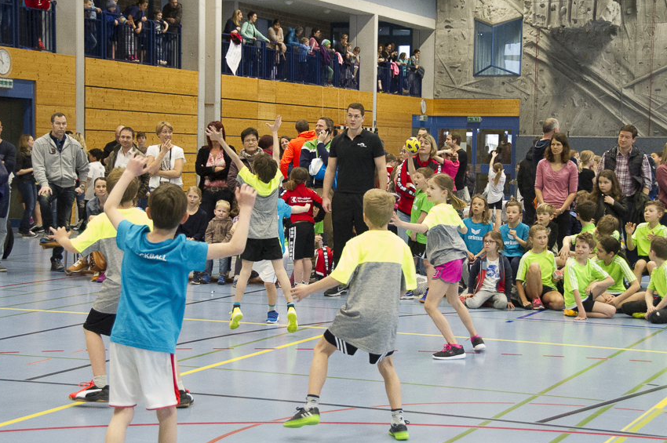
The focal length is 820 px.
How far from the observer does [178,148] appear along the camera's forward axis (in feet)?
35.6

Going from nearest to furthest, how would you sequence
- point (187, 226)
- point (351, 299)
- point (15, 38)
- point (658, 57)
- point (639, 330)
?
point (351, 299) → point (639, 330) → point (187, 226) → point (15, 38) → point (658, 57)

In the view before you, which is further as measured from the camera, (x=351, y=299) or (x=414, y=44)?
(x=414, y=44)

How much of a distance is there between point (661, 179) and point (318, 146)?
4.53 m

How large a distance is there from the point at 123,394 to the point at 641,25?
25436 millimetres

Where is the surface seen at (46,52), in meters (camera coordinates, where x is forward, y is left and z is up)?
(15.75, 5.53, 3.25)

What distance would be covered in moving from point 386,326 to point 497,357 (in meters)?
2.39

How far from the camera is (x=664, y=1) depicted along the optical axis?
25233 millimetres

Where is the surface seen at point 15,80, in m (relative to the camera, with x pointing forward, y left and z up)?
(15.31, 5.95, 2.64)

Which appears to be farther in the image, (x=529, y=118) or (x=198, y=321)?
(x=529, y=118)

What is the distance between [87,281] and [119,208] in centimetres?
583

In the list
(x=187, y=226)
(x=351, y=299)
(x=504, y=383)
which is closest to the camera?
(x=351, y=299)

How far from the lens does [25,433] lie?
447 cm

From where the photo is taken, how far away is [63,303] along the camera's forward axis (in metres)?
8.93

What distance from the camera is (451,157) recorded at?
11.3 m

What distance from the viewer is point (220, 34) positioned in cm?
1955

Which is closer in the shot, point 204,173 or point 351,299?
point 351,299

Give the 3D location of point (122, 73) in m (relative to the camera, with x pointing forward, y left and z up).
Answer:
(17.36, 4.48, 3.15)

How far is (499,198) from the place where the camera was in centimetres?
1873

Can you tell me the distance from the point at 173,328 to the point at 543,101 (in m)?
25.3

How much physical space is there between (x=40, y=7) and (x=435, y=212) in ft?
39.3

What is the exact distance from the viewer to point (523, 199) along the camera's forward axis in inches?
427

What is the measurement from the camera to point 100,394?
5145mm
